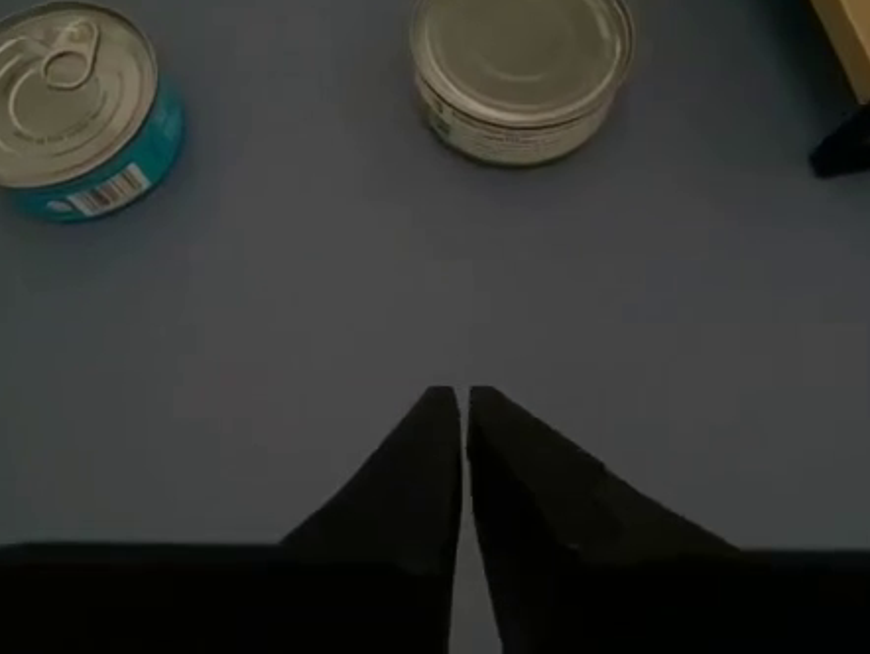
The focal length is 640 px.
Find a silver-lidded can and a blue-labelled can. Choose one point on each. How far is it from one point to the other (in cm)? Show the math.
Silver-lidded can: pixel (522, 24), depth ≈ 24.8 cm
Blue-labelled can: pixel (60, 105), depth ≈ 24.9 cm
Offset across the image ≈ 18.3 cm
Depth offset = 24.9 − 24.8 = 0.1 cm
Straight-line distance = √(offset across the image² + depth offset²) = √(18.3² + 0.1²) = 18.3 cm
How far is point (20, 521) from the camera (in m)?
0.23
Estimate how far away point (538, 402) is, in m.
0.23
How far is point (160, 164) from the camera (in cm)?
26.0
